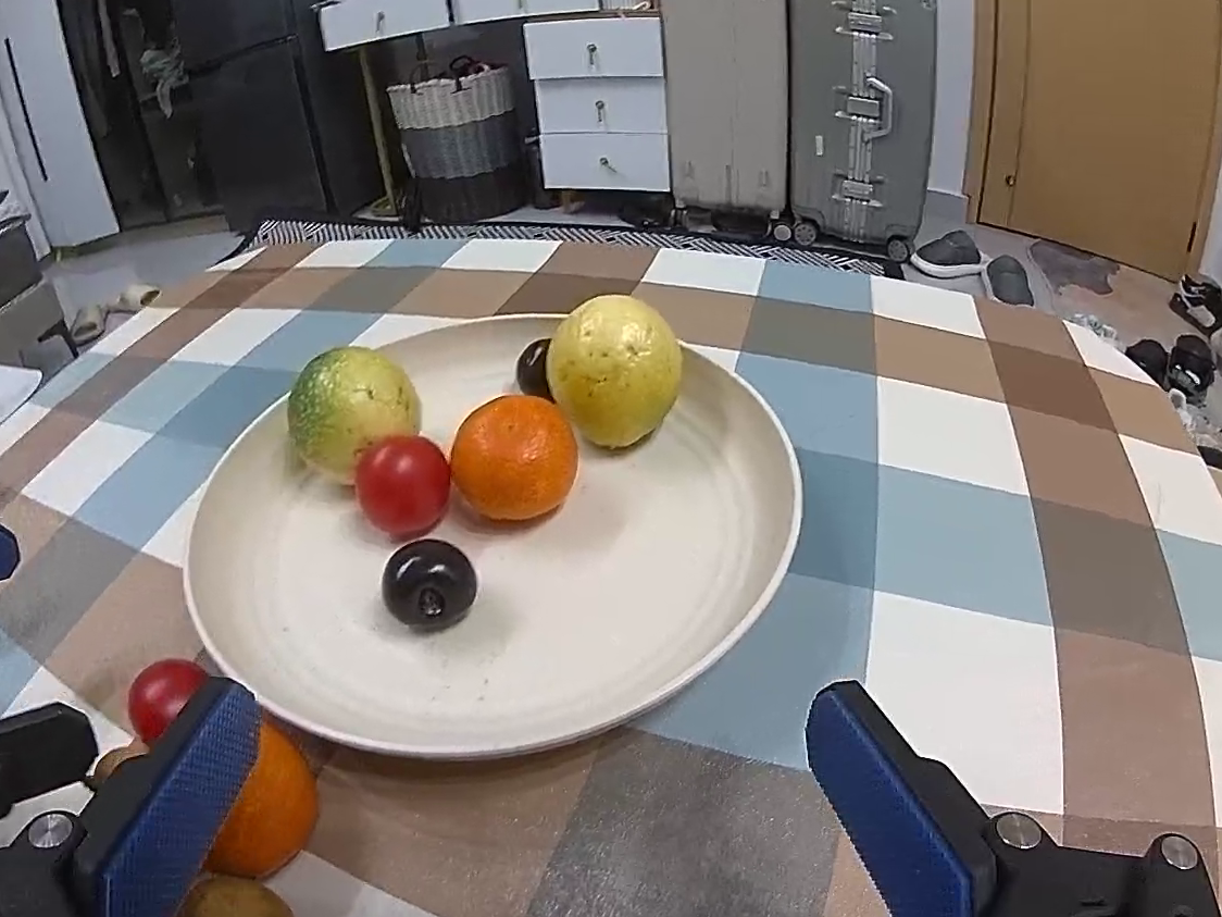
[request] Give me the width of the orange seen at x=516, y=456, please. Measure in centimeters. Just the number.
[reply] 4.1
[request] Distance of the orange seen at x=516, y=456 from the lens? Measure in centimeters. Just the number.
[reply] 20.7
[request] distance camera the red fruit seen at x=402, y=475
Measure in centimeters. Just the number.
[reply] 21.0
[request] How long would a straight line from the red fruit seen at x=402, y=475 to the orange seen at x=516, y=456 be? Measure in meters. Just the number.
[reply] 0.037
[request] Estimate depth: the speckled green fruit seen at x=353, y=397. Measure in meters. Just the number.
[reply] 0.223
